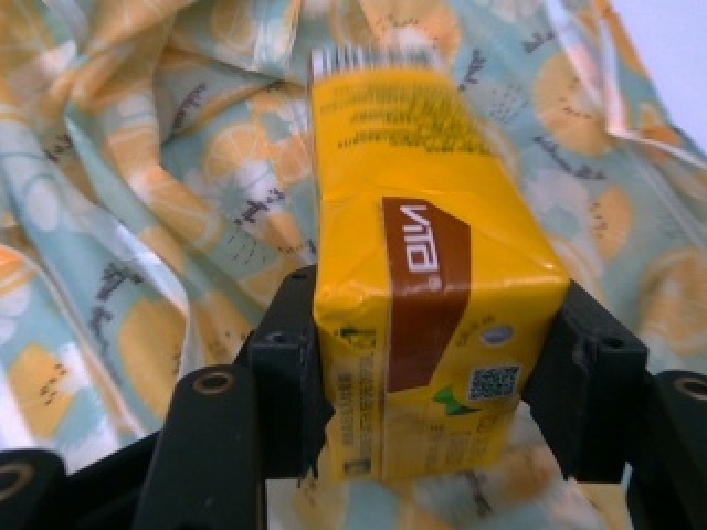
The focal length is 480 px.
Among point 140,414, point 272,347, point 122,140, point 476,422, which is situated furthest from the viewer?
point 122,140

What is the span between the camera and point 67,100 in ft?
0.504

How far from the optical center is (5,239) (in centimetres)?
15.2

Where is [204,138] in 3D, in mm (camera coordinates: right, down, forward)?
(-58, -50, 191)

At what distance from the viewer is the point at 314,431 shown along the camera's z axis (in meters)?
0.079

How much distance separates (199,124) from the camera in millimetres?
192

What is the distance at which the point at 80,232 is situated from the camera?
0.127 meters

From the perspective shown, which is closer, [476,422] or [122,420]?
[476,422]

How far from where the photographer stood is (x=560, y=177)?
18.6 cm

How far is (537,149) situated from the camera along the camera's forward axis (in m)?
0.187

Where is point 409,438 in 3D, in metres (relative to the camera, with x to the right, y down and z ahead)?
(0.011, 0.035, 0.096)

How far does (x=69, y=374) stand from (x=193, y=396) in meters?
0.130

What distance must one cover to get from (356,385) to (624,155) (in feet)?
0.530

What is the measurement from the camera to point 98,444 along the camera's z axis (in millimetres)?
164

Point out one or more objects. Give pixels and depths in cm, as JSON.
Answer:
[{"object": "yellow drink carton", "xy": [429, 288], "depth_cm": 7.5}]

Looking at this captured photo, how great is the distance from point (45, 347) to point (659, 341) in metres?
0.209

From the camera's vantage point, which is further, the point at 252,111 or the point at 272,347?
the point at 252,111

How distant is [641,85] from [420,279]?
6.59 inches
